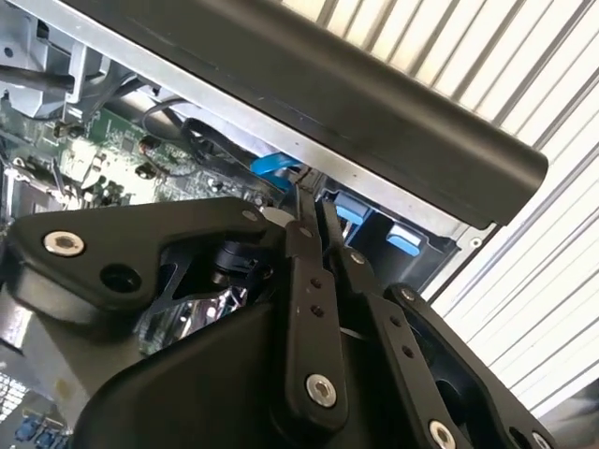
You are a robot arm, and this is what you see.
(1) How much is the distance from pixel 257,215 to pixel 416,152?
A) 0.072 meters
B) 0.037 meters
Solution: A
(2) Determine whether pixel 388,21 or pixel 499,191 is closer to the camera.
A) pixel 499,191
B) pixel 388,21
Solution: A
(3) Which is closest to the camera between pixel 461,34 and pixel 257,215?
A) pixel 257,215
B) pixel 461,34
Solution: A
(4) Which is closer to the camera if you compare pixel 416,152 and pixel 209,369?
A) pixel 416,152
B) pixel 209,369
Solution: B
